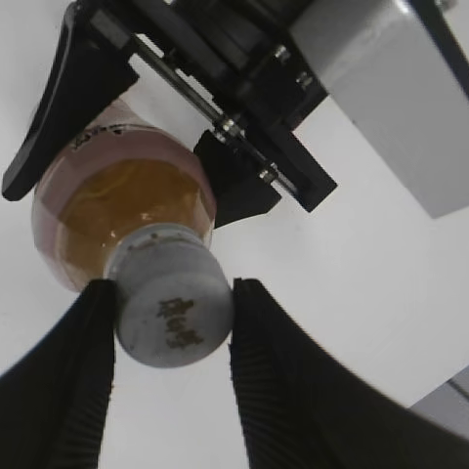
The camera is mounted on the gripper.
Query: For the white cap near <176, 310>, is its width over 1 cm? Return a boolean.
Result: true
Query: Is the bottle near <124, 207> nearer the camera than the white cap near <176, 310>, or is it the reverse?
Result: the white cap
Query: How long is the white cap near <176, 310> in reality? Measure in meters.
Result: roughly 0.037 m
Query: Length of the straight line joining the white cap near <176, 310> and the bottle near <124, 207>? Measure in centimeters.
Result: roughly 4.0 cm
